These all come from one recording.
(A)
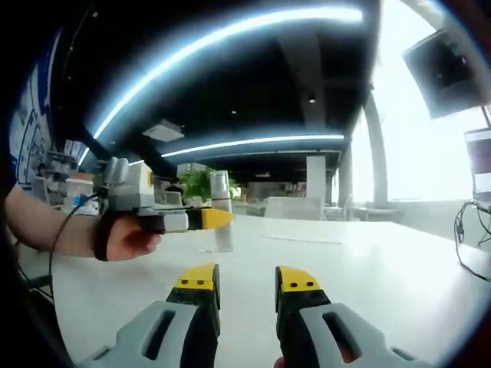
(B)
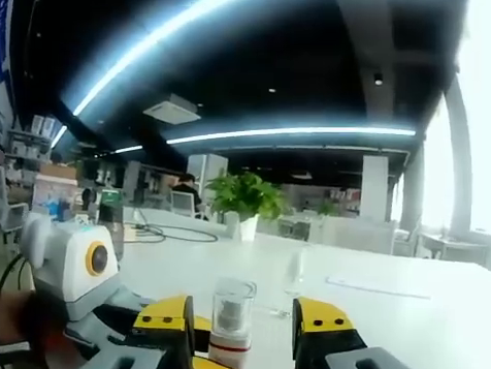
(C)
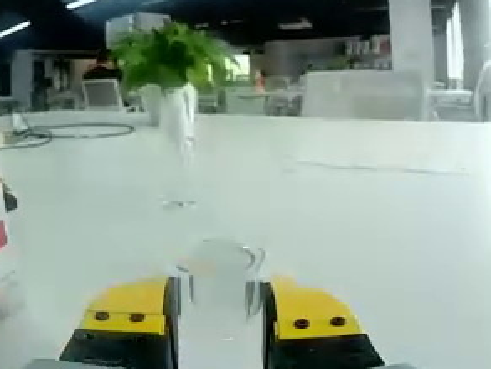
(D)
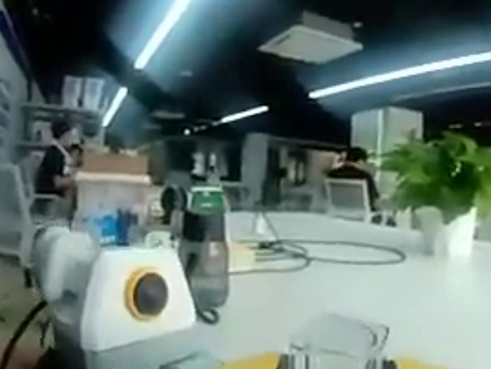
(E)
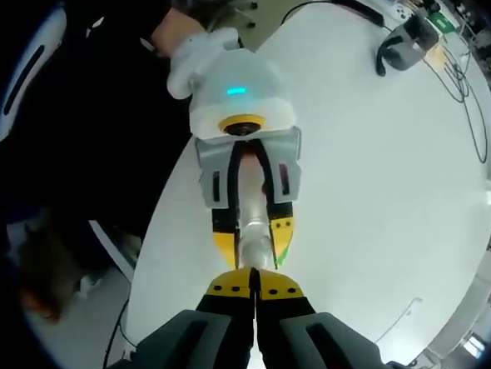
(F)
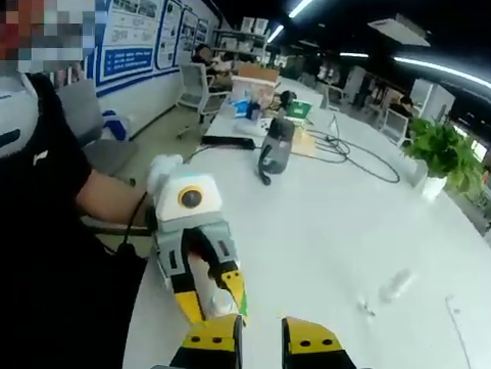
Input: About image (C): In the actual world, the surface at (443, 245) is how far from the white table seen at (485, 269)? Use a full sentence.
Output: The vector from the surface at (443, 245) to the white table seen at (485, 269) has a length of 5 cm.
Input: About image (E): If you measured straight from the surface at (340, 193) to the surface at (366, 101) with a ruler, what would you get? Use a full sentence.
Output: In the real scene, the surface at (340, 193) and the surface at (366, 101) are separated by 15 cm, point to point.
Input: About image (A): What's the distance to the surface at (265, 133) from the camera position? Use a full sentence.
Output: In camera coordinates, the surface at (265, 133) has a depth of 396 cm.
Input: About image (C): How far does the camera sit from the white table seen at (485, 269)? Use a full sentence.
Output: The white table seen at (485, 269) has a depth from the camera of 21 cm.
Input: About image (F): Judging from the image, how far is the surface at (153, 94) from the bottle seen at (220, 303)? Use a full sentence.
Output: The distance from the surface at (153, 94) to the bottle seen at (220, 303) is 328 cm.
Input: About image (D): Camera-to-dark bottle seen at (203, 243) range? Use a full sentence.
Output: The depth at the dark bottle seen at (203, 243) is 51 cm.
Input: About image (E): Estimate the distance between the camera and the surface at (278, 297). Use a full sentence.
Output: The surface at (278, 297) has a depth from the camera of 7 cm.
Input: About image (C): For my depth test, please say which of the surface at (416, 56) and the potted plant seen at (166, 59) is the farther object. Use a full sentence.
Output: Looking at the surface at (416, 56) and the potted plant seen at (166, 59), the one further back is the surface at (416, 56).
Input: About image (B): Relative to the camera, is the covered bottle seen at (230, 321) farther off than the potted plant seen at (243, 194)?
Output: Nope.
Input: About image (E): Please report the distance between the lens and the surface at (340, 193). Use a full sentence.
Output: Looking through the camera, the surface at (340, 193) is about 21 cm away.
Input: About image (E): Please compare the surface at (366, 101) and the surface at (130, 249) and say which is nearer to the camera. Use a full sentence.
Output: Of the surface at (366, 101) and the surface at (130, 249), the lower depth value goes to the surface at (366, 101).
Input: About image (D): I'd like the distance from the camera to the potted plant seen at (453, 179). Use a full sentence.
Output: The potted plant seen at (453, 179) sits 79 cm from the camera.
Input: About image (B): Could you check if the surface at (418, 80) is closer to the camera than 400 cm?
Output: Yep.
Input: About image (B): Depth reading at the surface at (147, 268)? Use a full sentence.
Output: The depth at the surface at (147, 268) is 45 cm.
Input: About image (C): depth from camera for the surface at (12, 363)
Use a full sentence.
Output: Seen from the camera, the surface at (12, 363) lies at a depth of 13 cm.
